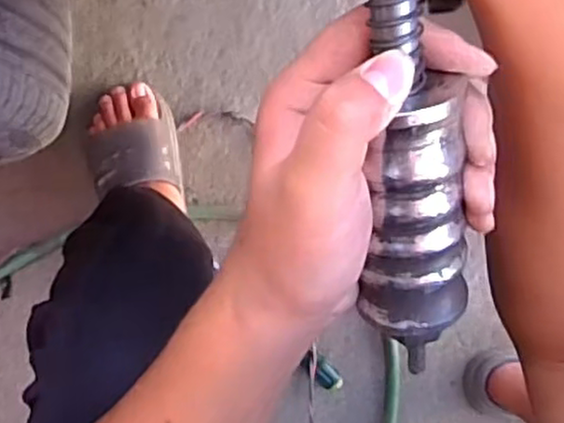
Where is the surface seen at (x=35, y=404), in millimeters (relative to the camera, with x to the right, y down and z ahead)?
(-152, 120, 433)

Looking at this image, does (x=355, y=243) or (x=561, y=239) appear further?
(x=561, y=239)

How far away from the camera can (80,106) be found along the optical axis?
35.34 inches

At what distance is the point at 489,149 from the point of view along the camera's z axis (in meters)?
0.253

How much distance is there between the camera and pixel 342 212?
0.238 meters

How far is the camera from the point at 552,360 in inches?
14.46

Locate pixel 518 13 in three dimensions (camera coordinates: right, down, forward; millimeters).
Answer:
(84, -70, 255)

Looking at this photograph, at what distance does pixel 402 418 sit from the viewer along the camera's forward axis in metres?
0.948

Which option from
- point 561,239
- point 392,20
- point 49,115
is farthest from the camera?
point 49,115

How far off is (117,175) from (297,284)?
2.002ft

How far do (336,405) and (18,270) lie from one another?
0.450 m

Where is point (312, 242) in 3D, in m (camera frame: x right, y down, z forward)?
(0.011, 0.011, 0.242)

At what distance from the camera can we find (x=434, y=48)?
0.818 feet

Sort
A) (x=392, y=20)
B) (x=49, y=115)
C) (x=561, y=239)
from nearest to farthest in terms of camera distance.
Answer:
1. (x=392, y=20)
2. (x=561, y=239)
3. (x=49, y=115)

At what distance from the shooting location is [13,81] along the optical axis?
0.523 metres

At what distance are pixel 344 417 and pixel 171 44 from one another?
1.792ft

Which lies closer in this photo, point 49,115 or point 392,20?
point 392,20

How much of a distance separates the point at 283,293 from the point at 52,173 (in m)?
0.712

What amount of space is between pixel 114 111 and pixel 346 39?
0.647m

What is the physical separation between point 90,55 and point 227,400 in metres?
0.700

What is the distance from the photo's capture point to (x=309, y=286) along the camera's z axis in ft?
0.832

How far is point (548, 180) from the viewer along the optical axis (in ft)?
0.983
